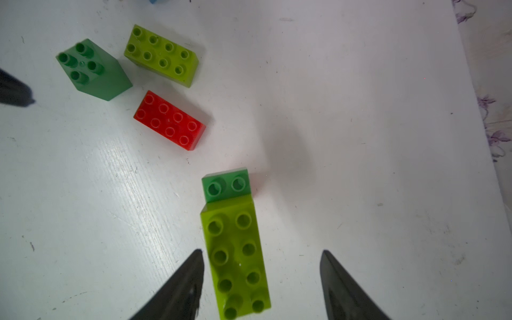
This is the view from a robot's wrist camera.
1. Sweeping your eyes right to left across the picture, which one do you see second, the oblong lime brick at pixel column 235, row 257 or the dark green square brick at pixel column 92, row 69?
the dark green square brick
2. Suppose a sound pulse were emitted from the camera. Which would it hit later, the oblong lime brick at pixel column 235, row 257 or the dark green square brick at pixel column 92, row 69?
the dark green square brick
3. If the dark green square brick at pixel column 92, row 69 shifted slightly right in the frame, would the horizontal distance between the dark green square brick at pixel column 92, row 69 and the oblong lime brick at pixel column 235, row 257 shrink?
yes
